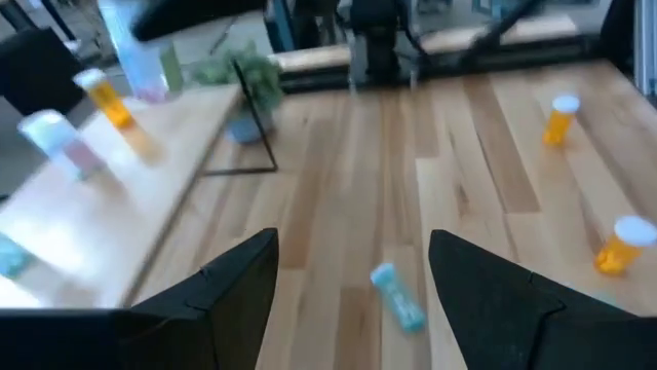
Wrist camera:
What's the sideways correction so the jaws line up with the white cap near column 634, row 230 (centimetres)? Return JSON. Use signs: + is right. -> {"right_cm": 24.0}
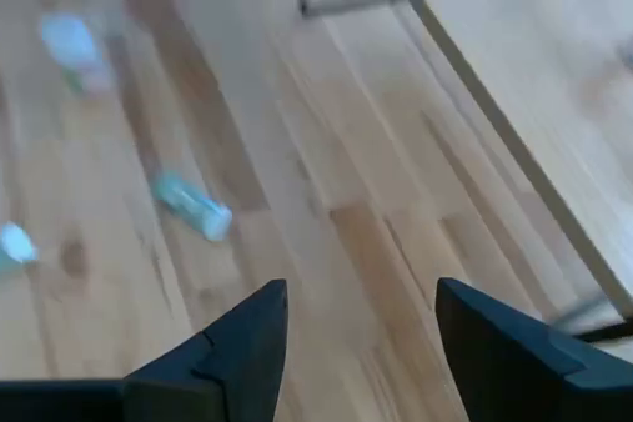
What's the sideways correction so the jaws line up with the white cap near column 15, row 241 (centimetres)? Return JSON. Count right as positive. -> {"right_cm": -23.0}
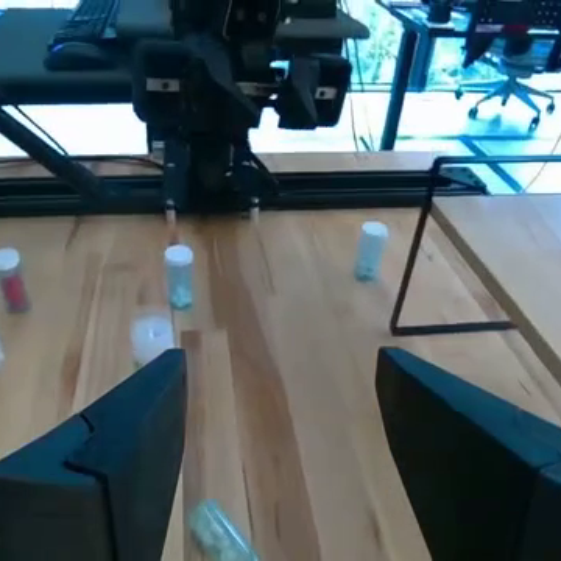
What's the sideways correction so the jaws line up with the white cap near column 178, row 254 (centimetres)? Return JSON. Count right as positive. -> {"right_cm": -7.3}
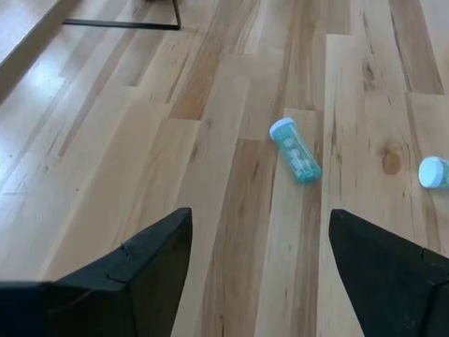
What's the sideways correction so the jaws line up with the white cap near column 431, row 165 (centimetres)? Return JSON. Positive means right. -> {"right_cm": 15.9}
